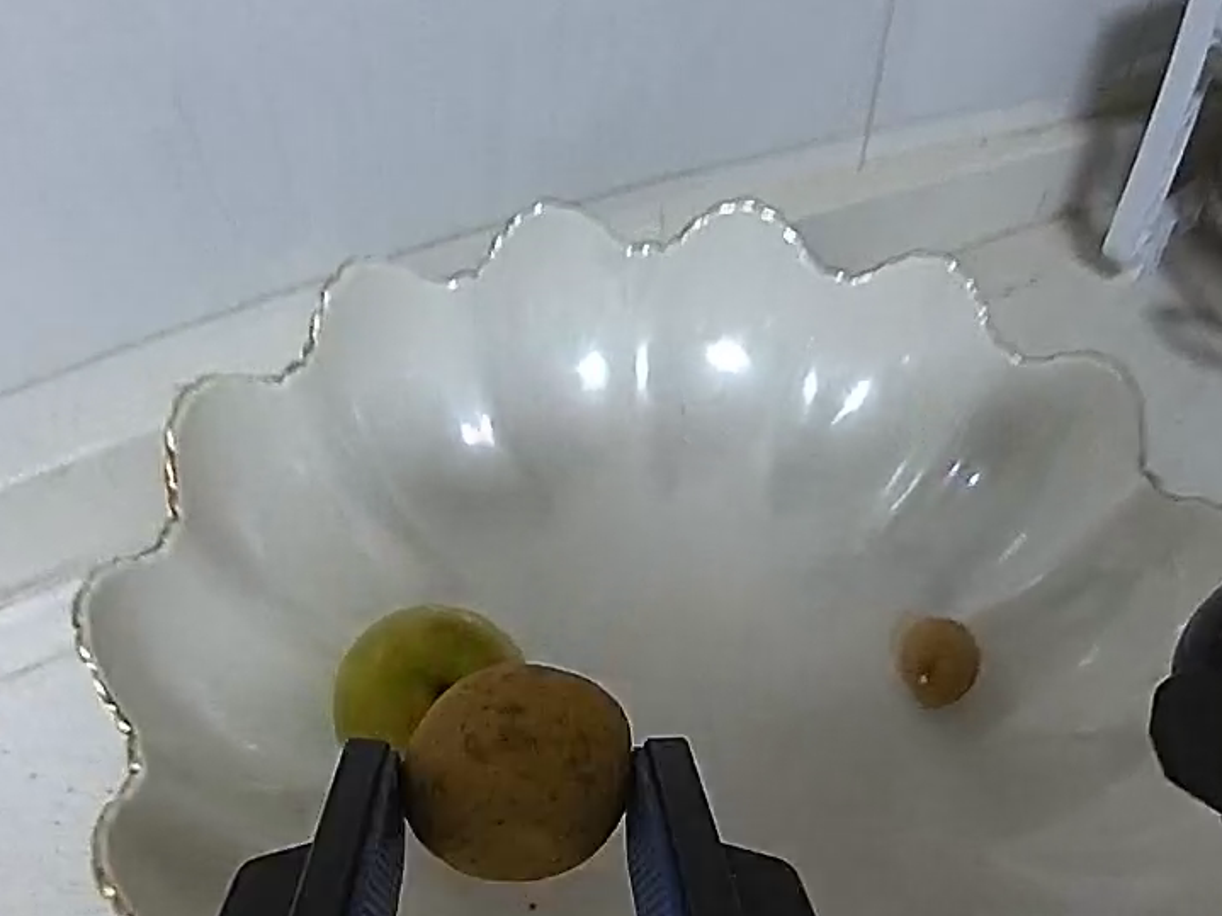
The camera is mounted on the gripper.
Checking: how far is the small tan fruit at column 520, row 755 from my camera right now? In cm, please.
Its depth is about 11.1 cm.
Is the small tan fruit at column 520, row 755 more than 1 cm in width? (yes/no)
Yes
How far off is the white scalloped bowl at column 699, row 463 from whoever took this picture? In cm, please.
Roughly 31.8 cm from the viewpoint.
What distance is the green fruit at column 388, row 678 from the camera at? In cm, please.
About 22.6 cm.
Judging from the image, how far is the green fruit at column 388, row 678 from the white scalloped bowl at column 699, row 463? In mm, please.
About 134 mm apart.
